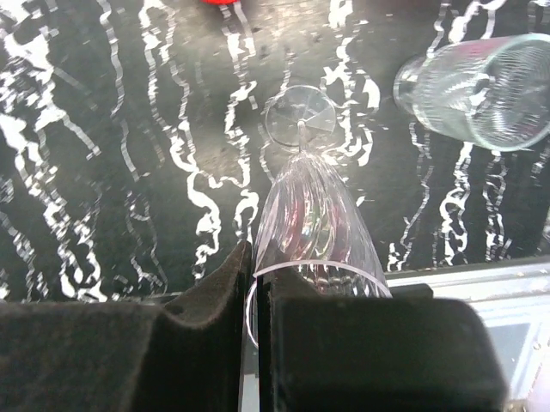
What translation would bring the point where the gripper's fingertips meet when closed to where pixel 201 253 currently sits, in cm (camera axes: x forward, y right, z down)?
(19.4, -6.7, 2.8)

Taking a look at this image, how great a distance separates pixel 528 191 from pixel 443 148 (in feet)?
0.392

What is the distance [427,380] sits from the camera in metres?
0.030

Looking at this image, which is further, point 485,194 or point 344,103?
point 485,194

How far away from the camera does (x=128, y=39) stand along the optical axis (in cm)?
26.3

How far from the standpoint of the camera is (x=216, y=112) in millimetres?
292

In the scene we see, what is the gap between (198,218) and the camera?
12.94 inches

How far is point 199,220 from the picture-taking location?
0.329 m

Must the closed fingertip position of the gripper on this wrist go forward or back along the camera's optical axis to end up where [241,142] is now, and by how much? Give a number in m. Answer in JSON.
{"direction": "forward", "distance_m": 0.155}

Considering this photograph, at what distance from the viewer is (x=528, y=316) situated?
0.432 metres

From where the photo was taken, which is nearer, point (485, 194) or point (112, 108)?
point (112, 108)

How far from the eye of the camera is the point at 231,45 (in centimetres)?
27.3

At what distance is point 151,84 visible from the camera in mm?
277

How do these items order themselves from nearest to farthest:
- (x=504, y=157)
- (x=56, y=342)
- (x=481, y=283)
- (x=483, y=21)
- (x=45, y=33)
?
(x=56, y=342), (x=45, y=33), (x=483, y=21), (x=504, y=157), (x=481, y=283)

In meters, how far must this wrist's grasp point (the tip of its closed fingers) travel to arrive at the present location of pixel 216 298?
0.067

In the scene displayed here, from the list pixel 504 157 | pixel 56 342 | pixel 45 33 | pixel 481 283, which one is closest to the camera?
pixel 56 342

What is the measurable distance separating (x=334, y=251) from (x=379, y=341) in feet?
0.251

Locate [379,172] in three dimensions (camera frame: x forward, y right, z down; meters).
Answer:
(0.331, 0.102, -0.036)

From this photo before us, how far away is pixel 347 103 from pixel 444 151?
4.43 inches

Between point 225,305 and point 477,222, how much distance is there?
374mm

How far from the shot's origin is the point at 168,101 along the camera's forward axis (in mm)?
284

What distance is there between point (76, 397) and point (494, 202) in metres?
0.417

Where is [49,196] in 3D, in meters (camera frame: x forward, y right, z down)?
(0.304, -0.205, -0.011)

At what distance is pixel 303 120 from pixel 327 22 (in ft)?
0.264

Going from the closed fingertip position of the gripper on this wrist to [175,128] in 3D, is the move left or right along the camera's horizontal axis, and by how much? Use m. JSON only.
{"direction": "left", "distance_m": 0.079}

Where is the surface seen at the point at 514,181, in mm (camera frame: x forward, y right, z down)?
(353, 252, -29)

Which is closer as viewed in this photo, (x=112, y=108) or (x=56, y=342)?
(x=56, y=342)
